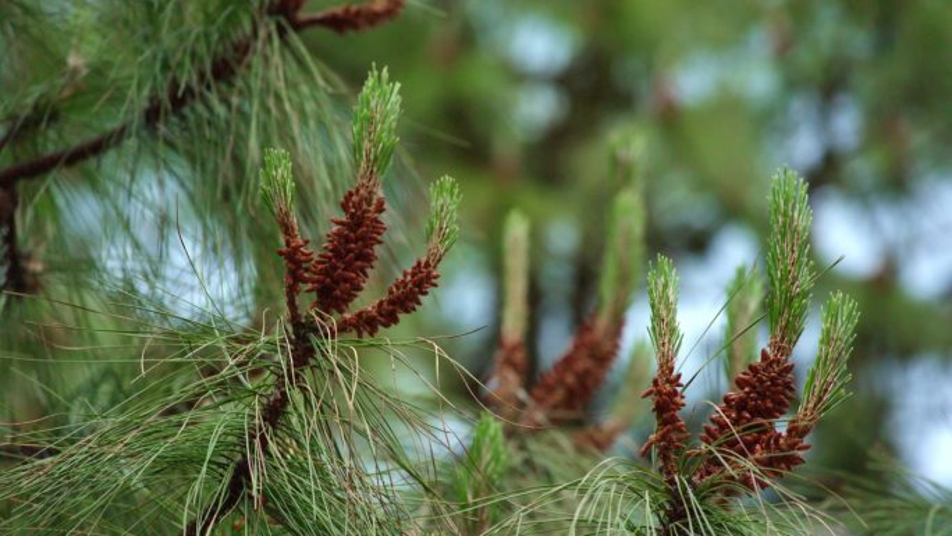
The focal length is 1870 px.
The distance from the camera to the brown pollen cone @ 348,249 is 86.7 centimeters.
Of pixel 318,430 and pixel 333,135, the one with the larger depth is pixel 333,135.
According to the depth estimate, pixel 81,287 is 117.3 centimeters from the camera.
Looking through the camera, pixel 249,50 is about 114.2 centimeters away.
